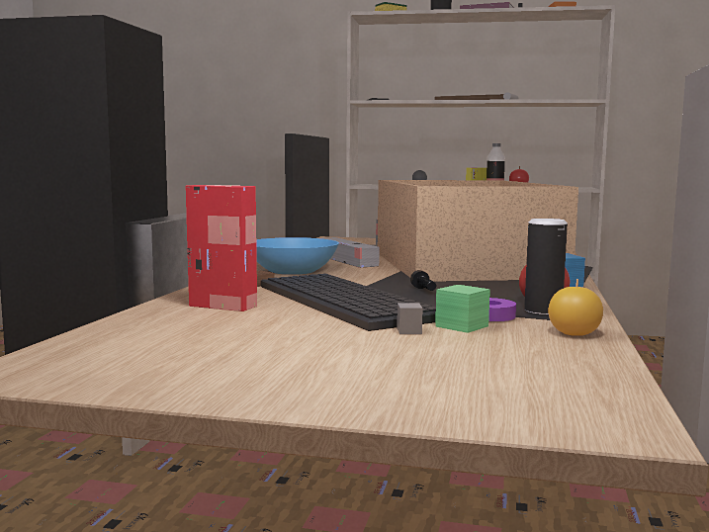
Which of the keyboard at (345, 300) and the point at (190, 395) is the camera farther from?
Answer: The keyboard at (345, 300)
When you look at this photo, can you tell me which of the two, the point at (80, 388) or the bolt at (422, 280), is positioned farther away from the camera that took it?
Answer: The bolt at (422, 280)
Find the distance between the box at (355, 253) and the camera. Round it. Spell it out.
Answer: One hundred forty-five centimetres
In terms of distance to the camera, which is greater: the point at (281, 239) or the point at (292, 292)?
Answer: The point at (281, 239)
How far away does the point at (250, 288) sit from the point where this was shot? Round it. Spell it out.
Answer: One hundred three centimetres
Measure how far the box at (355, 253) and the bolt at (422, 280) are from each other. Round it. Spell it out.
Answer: Thirty-one centimetres
